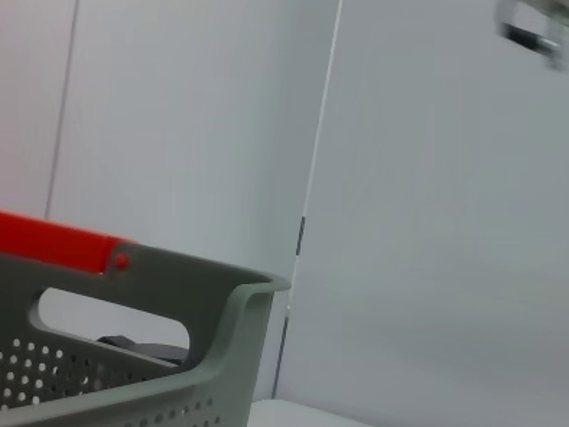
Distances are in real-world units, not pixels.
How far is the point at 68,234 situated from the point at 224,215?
322 mm

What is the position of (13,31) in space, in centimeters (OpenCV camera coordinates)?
(-17.5, -11.8, 59.0)

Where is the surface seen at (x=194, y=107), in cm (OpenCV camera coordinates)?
(-7.8, -9.2, 77.5)

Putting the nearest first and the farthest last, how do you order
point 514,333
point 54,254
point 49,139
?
point 54,254
point 49,139
point 514,333

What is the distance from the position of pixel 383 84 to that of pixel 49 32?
0.43 metres

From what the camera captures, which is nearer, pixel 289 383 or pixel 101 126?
pixel 101 126

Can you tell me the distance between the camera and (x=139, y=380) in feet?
1.63

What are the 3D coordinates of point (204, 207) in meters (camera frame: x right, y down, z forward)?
(-0.073, -0.006, 0.812)

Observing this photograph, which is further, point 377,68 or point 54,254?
point 377,68

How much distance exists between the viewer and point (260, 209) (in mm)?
901

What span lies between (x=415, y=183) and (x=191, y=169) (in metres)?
0.27

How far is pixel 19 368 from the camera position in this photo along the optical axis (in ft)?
1.74

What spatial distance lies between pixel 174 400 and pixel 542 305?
0.60 m

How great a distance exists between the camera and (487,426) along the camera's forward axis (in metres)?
0.89

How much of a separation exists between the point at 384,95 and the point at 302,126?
95 millimetres

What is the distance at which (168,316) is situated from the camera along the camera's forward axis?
49.1 cm

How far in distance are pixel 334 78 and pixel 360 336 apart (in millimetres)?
287

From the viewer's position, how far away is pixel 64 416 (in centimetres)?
29.1

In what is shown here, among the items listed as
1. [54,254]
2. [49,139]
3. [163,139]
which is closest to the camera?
[54,254]

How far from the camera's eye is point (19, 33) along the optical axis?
59.5cm

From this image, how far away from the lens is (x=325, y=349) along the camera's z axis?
0.97m

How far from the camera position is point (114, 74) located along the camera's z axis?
0.68 m

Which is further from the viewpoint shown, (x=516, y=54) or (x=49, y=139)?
(x=516, y=54)
